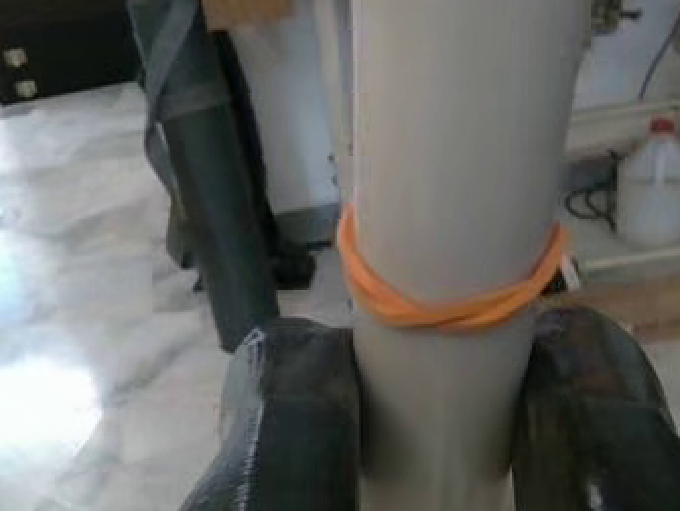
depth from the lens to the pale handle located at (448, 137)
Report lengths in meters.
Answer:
0.069 meters
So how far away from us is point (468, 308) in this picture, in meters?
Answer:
0.077 meters
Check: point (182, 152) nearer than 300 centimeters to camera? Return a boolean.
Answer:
true
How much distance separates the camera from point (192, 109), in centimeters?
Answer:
121.7 centimeters
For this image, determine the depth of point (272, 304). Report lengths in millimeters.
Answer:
1401 millimeters
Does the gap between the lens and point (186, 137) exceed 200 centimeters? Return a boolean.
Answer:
false
